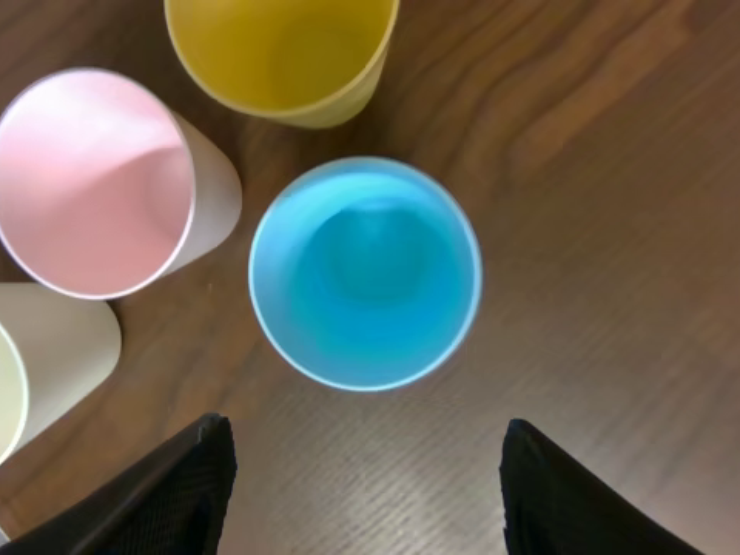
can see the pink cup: yes
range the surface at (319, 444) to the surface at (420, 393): 59 millimeters
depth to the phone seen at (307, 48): no phone visible
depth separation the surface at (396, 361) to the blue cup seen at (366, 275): 66 millimeters
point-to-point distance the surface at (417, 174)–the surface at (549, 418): 156 millimeters
